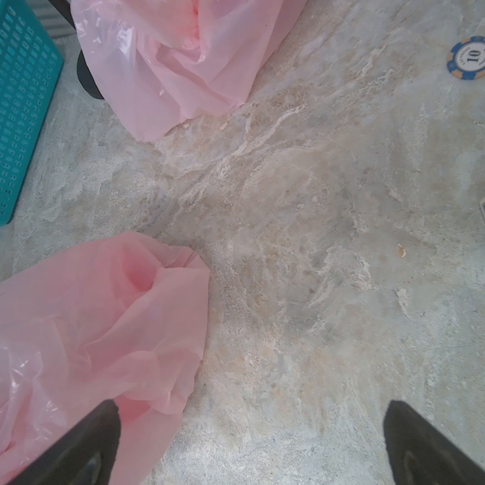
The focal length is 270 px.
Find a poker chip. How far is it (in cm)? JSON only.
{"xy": [475, 54], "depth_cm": 26.1}
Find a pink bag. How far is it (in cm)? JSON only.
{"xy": [176, 56], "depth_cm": 25.3}
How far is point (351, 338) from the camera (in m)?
0.252
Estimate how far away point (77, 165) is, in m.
0.410
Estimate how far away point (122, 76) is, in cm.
26.8
